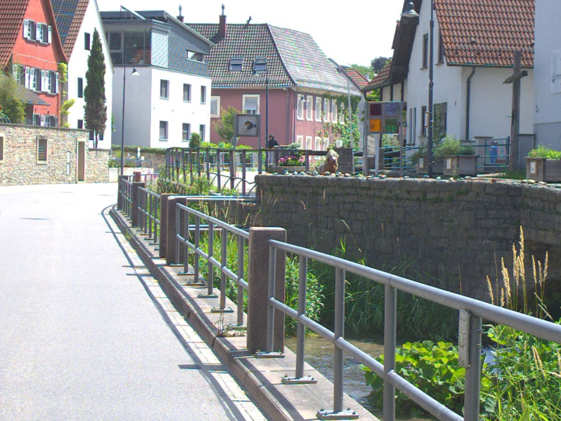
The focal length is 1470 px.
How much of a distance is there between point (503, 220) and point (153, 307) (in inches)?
189

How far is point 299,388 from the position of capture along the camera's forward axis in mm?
10936

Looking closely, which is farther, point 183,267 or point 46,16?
point 46,16

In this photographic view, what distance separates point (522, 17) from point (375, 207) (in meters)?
30.8

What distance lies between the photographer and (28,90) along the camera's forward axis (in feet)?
233

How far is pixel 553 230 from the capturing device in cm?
1862

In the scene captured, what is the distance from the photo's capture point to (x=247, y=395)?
11.3 m

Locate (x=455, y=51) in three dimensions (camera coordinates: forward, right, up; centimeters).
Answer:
(5354, 636, 576)

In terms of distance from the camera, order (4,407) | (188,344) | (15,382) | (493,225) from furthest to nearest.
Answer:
(493,225)
(188,344)
(15,382)
(4,407)

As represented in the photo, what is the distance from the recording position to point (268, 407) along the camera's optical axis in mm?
10762

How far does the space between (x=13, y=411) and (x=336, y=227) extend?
12.9 m

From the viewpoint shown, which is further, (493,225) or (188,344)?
(493,225)

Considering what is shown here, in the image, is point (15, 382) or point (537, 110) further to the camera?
point (537, 110)

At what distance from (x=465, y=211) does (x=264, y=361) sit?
806cm

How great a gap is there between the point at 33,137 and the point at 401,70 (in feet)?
60.8

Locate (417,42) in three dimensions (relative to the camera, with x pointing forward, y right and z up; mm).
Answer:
(58147, 5419, 6596)

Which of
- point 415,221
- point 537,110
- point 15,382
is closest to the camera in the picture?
point 15,382

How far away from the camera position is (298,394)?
10.5 meters

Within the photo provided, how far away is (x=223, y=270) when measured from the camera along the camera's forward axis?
2001 centimetres

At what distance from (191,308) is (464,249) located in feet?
13.1

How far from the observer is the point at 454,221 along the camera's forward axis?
797 inches

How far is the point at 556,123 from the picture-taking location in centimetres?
4262

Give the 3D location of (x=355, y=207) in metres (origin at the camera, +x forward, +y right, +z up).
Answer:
(22.19, 1.14, 0.04)
